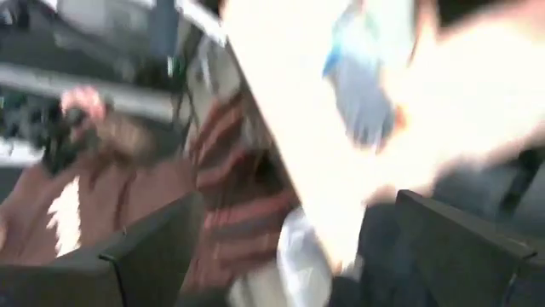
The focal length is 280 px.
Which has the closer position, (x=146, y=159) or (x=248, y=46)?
(x=248, y=46)

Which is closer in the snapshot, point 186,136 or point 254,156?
point 254,156

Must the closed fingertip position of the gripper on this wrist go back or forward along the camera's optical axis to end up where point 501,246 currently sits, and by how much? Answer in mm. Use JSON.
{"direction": "back", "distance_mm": 46}

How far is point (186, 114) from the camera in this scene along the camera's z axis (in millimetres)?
2666

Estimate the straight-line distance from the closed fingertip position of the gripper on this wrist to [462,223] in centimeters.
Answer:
5.2

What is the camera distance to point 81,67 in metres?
2.160

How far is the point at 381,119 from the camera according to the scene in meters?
0.334

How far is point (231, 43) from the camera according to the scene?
0.656 m

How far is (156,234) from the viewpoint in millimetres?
71

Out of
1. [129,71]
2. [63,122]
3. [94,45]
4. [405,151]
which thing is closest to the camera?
[405,151]

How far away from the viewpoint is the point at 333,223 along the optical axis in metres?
0.394

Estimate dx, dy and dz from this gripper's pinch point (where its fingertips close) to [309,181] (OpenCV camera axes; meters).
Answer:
(0.037, 0.024, 0.326)

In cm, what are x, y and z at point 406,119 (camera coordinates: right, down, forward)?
(15.1, -4.0, 32.5)

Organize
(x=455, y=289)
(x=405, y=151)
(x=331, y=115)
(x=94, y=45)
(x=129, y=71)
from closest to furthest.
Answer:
(x=455, y=289) < (x=405, y=151) < (x=331, y=115) < (x=129, y=71) < (x=94, y=45)

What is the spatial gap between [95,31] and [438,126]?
270.2cm

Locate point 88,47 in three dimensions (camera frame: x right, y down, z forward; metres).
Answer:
(-1.488, -0.828, 2.121)

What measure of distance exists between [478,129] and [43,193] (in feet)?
2.901

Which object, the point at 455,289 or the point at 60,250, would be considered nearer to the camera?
the point at 455,289

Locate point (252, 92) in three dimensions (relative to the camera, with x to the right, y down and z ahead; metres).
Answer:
(-0.055, -0.127, 0.572)

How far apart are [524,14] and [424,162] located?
0.160 meters

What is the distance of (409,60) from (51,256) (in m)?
0.824

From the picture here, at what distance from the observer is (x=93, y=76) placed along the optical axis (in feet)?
7.265

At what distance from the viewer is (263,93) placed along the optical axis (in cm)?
54.0

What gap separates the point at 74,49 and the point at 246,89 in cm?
224.6

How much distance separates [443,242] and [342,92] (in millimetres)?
310

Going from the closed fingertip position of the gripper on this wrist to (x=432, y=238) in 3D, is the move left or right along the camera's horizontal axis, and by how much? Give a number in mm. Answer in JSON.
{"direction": "right", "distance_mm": 37}

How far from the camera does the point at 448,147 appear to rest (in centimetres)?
29.0
